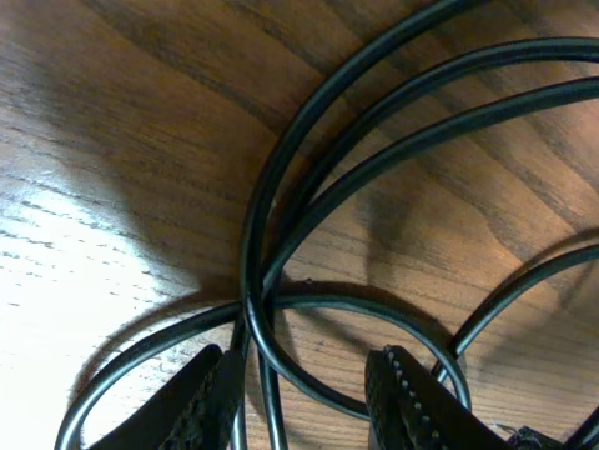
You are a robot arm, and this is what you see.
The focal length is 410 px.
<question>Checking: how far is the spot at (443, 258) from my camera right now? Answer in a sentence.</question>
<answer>The depth at the spot at (443, 258) is 119 millimetres.</answer>
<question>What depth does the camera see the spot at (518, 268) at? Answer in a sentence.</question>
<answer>Along the camera's viewing axis, the spot at (518, 268) is 131 millimetres out.</answer>
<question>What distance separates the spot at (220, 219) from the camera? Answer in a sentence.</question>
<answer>Along the camera's viewing axis, the spot at (220, 219) is 94 millimetres out.</answer>
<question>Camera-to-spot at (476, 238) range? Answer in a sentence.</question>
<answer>The z-distance from the camera to the spot at (476, 238) is 119 millimetres.</answer>
